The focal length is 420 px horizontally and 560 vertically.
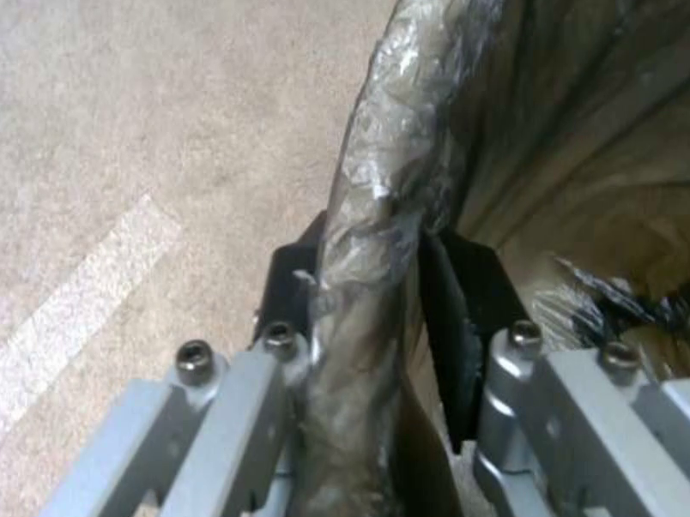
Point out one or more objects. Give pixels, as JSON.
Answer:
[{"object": "trash bin", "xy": [383, 171]}]

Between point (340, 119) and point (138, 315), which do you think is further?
point (340, 119)

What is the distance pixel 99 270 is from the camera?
314 millimetres

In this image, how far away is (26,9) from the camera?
1.250 feet

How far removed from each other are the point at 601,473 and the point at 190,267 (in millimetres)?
301

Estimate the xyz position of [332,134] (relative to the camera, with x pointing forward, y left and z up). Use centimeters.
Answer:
(36.7, 1.1, 8.2)

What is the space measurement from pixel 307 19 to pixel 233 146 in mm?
128

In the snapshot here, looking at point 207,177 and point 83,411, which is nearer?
point 83,411

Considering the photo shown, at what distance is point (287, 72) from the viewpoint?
15.03 inches

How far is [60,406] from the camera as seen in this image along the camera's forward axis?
0.930 feet

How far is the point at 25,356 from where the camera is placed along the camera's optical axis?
11.48 inches

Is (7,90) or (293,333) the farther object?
(7,90)

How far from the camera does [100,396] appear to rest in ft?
0.94

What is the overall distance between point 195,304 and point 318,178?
12.5cm

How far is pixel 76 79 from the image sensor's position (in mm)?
362

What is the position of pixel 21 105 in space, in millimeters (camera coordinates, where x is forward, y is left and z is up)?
(351, 283, 101)

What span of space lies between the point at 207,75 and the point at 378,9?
0.17 meters

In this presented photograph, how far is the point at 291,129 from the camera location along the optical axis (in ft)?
1.19
